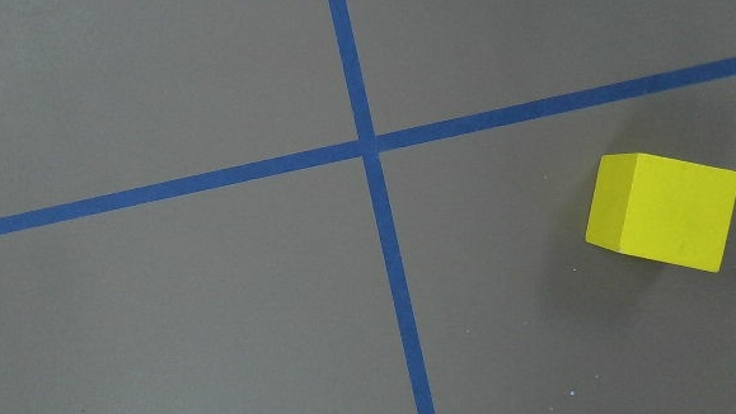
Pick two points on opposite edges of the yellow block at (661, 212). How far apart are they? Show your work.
Real span ~ 5.0 cm
Endpoints: (652, 259), (672, 159)
Span in the image = sqrt((672 - 652)**2 + (259 - 159)**2) = 102 px
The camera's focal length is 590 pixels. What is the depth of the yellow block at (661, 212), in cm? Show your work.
Depth = focal length * real span / span in the image = 590 * 5.0 / 102 = 28.9 cm
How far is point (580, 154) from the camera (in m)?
0.34
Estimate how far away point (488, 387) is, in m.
0.35
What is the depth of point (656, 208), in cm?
28.8
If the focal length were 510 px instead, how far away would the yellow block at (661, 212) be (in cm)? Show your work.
Depth = focal length * real span / span in the image = 510 * 5.0 / 102 = 25.0 cm
